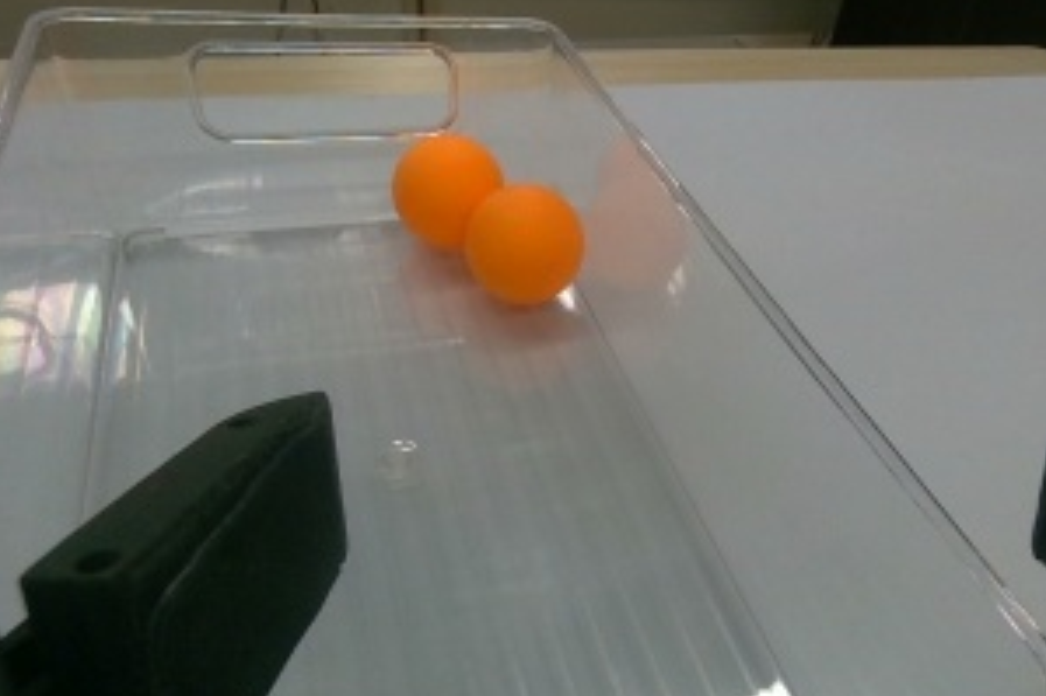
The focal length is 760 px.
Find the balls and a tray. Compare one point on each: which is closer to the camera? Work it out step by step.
Balls: at (488, 218), depth ≈ 24.7 cm
Tray: at (851, 428), depth ≈ 14.3 cm
Compare the depths: 14.3 < 24.7
Answer: tray
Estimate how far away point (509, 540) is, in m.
0.204
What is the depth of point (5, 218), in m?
0.170
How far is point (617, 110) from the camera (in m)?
0.224
